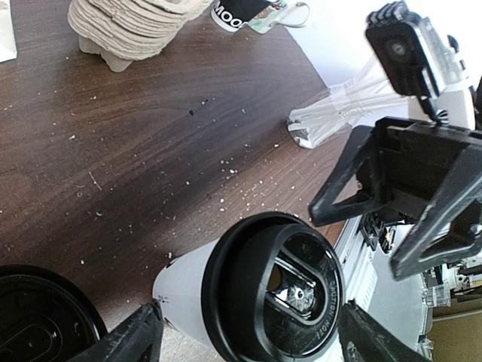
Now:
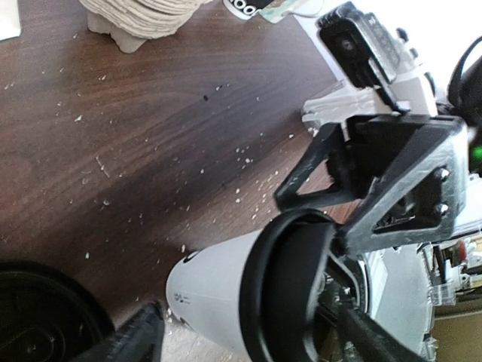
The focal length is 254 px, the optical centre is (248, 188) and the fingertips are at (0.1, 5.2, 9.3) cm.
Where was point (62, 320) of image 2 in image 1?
[59, 318]
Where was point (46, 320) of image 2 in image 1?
[45, 318]
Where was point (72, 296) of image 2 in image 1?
[69, 298]
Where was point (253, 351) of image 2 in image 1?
[214, 339]
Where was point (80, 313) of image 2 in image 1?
[76, 312]
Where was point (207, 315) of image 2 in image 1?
[181, 312]
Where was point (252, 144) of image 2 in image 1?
[237, 155]
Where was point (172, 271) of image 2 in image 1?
[158, 275]
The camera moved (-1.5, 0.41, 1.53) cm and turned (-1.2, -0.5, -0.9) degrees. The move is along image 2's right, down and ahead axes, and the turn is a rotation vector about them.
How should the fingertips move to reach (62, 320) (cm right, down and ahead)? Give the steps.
Same point in image 1: (59, 318)
Lens distortion: too large to triangulate
Depth ≈ 8.8 cm
Right of the camera ≈ -9.0 cm
Down from the camera ≈ 6.4 cm
Offset = (right, down, depth) − fingertips = (-9.0, 6.4, 8.8) − (0.1, 5.2, 9.3) = (-9.1, 1.2, -0.5) cm
Is that point where the fingertips would close? no
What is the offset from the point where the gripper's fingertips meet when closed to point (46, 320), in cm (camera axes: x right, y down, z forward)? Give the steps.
Same point in image 1: (45, 318)
Lens distortion: too large to triangulate
Depth ≈ 8.3 cm
Right of the camera ≈ -9.7 cm
Down from the camera ≈ 6.4 cm
Offset = (right, down, depth) − fingertips = (-9.7, 6.4, 8.3) − (0.1, 5.2, 9.3) = (-9.8, 1.2, -1.0) cm
Is that point where the fingertips would close? no
